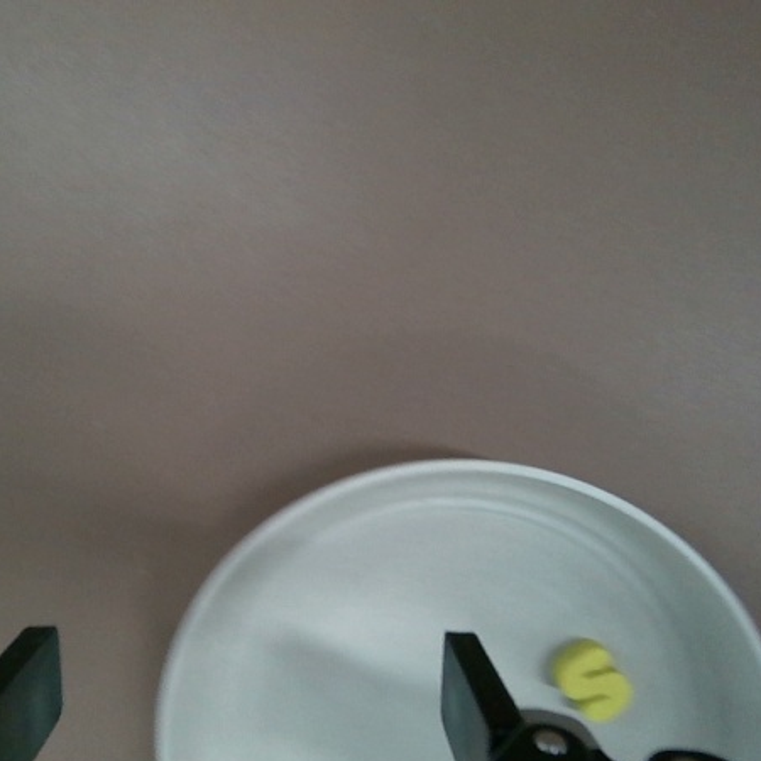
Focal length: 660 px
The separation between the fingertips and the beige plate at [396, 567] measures 0.076 m.
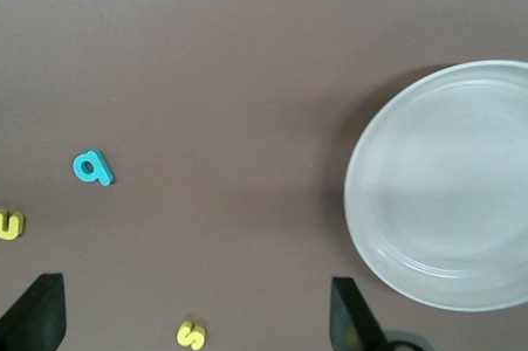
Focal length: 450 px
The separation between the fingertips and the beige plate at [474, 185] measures 0.278 m.
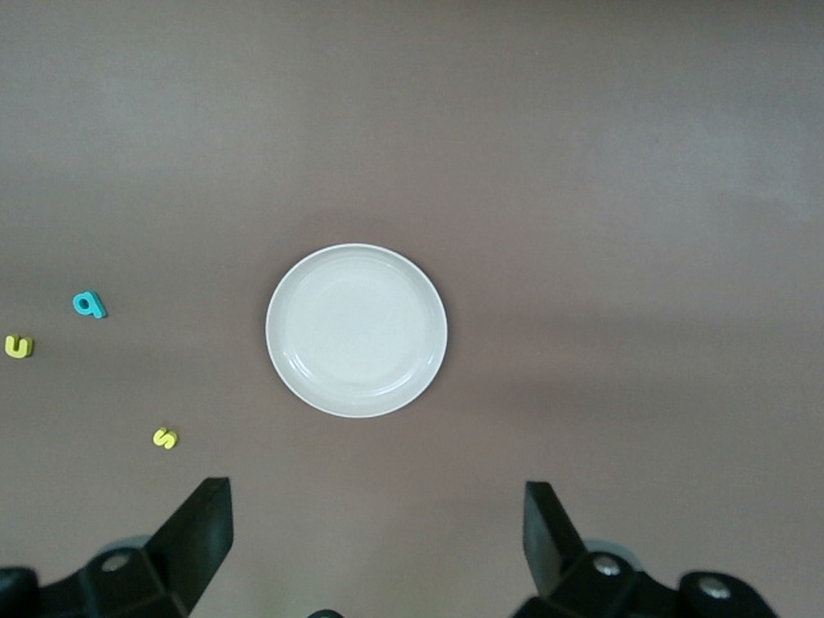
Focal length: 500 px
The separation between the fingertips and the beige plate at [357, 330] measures 0.410 m.
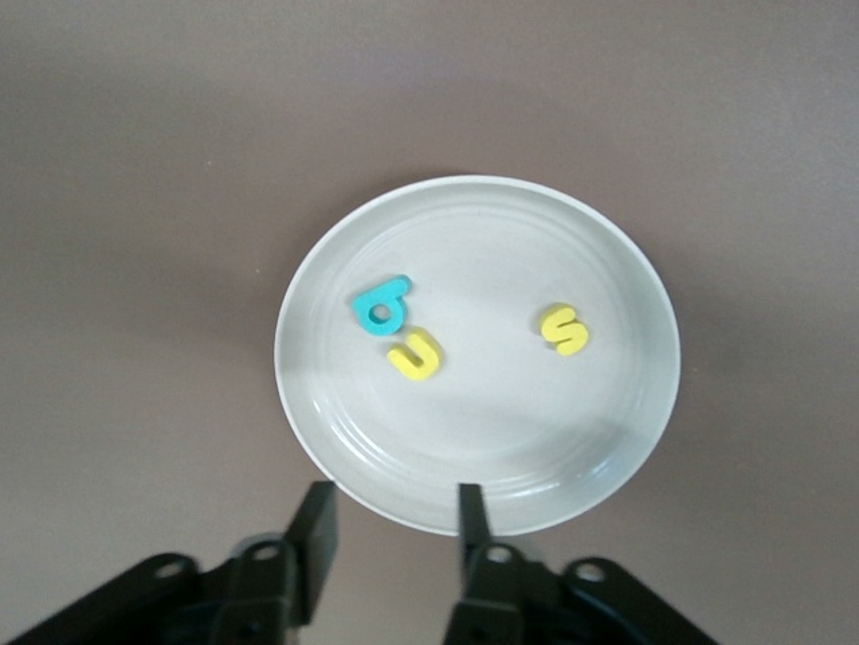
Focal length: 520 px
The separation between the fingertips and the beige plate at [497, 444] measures 0.140 m.
